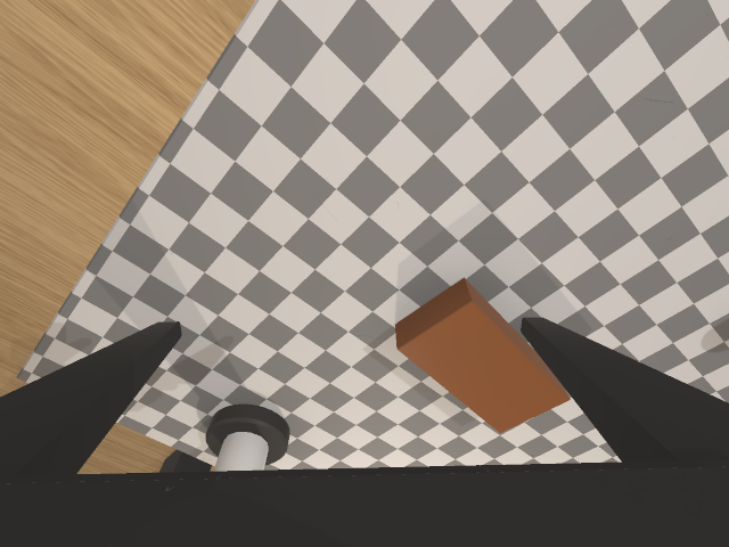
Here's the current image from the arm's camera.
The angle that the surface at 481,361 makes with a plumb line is 90°.
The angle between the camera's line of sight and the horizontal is 56°.
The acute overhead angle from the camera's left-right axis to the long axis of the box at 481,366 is 47°.
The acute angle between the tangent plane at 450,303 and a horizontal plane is 90°.
